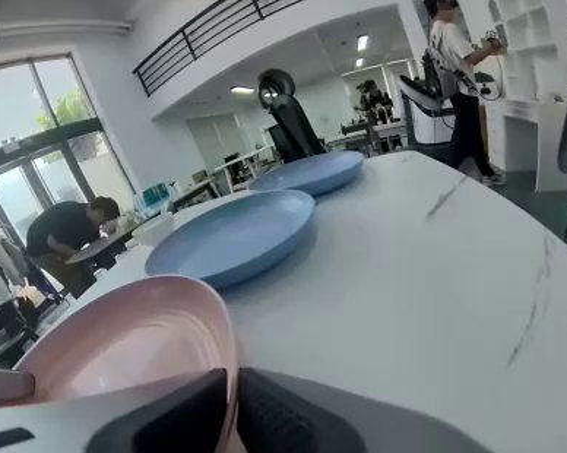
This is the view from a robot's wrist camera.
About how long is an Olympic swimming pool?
50 metres
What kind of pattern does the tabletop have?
It is white with scattered grey veins, like marble.
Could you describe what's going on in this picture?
A gripper is at the edge of a pink plate on a pale table, with more plates lined up beyond it. Behind the table is a bright, high-ceilinged room with big windows, desks and an upper-level railing. A few people are busy around the room, including one bending over a table on the left.
What's the distance to the spot at pixel x=212, y=122 from the camera position? In metres, please.
6.583 meters.
